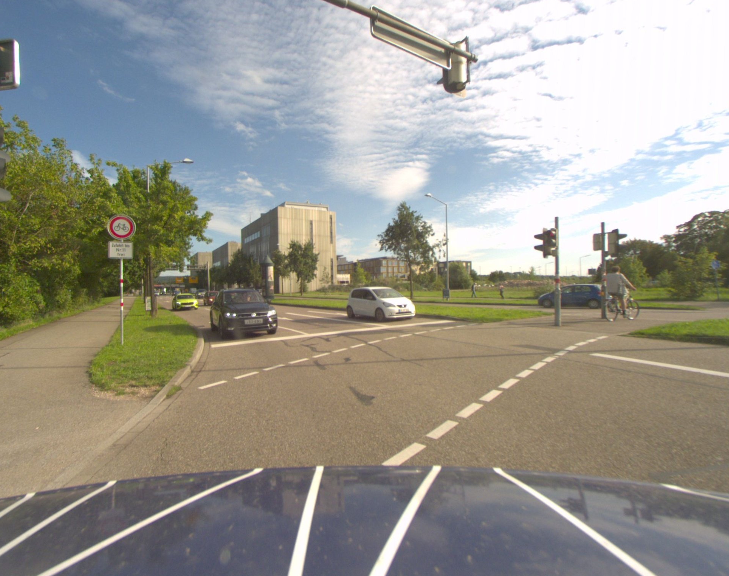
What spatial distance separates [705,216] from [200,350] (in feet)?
336

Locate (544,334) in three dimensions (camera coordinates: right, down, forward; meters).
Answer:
(5.24, 1.41, 11.13)

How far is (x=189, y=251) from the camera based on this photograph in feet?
148

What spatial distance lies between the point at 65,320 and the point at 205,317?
744 cm

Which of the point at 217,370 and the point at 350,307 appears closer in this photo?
the point at 217,370

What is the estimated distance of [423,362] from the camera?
758 cm

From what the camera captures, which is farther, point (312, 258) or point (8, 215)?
point (312, 258)

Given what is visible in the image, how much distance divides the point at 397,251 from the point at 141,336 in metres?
33.9

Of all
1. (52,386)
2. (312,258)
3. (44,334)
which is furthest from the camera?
(312,258)

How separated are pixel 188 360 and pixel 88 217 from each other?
11116mm

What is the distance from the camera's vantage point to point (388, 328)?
1334 centimetres

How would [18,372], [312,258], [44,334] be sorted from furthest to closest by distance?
[312,258], [44,334], [18,372]

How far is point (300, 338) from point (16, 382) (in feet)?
23.2

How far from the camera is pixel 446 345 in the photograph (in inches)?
371

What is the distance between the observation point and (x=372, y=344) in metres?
9.96

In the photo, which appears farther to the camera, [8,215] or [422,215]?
[422,215]

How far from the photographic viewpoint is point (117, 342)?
9884 mm

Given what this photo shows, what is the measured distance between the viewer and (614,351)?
846cm

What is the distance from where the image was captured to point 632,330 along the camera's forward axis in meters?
11.5

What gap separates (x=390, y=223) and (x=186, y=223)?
25173mm

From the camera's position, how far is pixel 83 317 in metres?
19.9

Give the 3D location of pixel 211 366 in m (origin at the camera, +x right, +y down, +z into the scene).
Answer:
(-3.55, 1.81, 7.52)

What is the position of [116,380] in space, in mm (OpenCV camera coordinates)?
(-4602, 1707, 5822)
